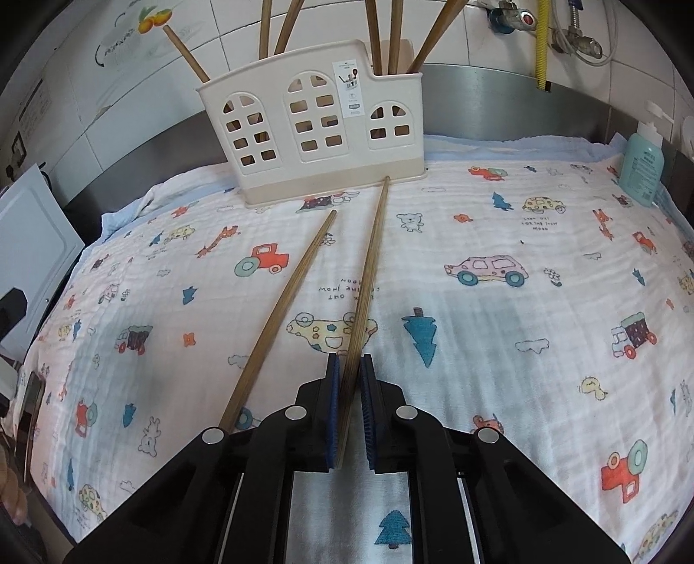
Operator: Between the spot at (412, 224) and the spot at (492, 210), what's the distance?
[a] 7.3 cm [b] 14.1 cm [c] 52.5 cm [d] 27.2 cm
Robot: [a]
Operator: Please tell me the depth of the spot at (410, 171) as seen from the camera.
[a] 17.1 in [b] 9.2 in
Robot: [b]
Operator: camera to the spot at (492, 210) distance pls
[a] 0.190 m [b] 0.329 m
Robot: [a]
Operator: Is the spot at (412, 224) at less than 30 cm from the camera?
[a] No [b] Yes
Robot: [b]
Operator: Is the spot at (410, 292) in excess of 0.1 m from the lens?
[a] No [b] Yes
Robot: [b]
